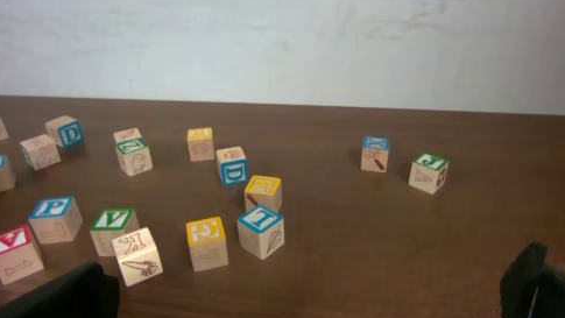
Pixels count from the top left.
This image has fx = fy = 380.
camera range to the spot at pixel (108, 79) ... 26.3 in.
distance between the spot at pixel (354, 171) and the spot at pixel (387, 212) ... 3.3 in.
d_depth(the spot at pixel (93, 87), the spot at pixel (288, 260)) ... 13.5 in.
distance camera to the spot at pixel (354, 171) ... 18.3 in.
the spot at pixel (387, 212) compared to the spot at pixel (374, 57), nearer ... The spot at pixel (387, 212).
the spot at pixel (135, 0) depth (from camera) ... 23.2 in.
